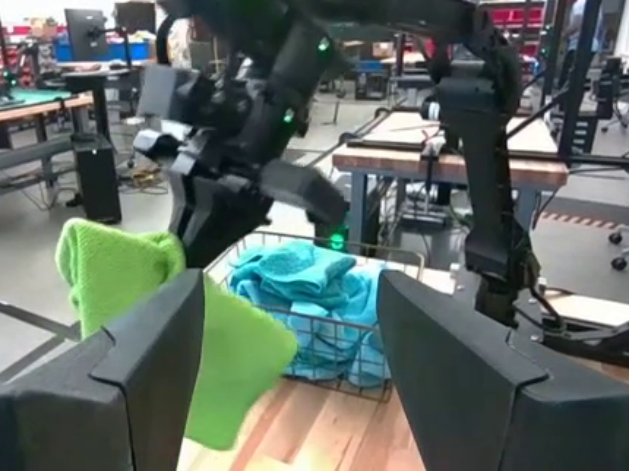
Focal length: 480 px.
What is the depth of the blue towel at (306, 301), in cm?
63.4
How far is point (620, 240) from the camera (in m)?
2.933
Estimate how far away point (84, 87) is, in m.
3.880
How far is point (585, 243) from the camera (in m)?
2.949
